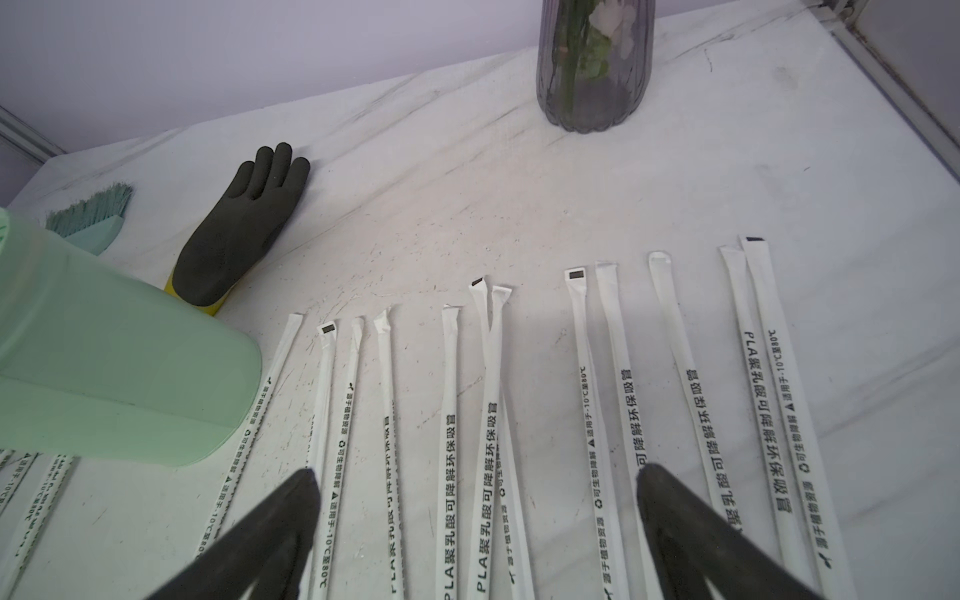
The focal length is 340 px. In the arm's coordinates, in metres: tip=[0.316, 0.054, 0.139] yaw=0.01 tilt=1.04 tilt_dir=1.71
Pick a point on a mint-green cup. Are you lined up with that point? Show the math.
Mint-green cup: pixel (131, 380)
Where the gripper would land if lowered vertically: (519, 505)
Error right in the image ≈ -0.211 m
Error up in the image ≈ 0.055 m
Image right, in the arm's axes = (cos(yaw), sin(yaw)) = (cos(0.01), sin(0.01)) = (1.000, 0.010)
Image up, in the arm's axes = (-sin(yaw), cos(yaw)) = (-0.010, 1.000)
Move = error right · image right + error up · image up = -0.211 · (1.000, 0.010) + 0.055 · (-0.010, 1.000) = (-0.212, 0.053) m
Target = tip + move = (0.316, 0.054) + (-0.212, 0.053) = (0.104, 0.107) m
Distance to move = √((-0.212)² + 0.053²) = 0.219 m
Lined up (within 0.02 m)? 0.219 ≥ 0.02, so no
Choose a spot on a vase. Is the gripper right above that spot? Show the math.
Vase: pixel (595, 34)
Where the gripper would land if lowered vertically: (519, 505)
Error right in the image ≈ 0.087 m
Error up in the image ≈ 0.293 m
Image right, in the arm's axes = (cos(yaw), sin(yaw)) = (cos(0.01), sin(0.01)) = (1.000, 0.010)
Image up, in the arm's axes = (-sin(yaw), cos(yaw)) = (-0.010, 1.000)
Move = error right · image right + error up · image up = 0.087 · (1.000, 0.010) + 0.293 · (-0.010, 1.000) = (0.084, 0.294) m
Target = tip + move = (0.316, 0.054) + (0.084, 0.294) = (0.400, 0.348) m
Distance to move = √(0.084² + 0.294²) = 0.306 m
Lined up (within 0.02 m)? 0.306 ≥ 0.02, so no
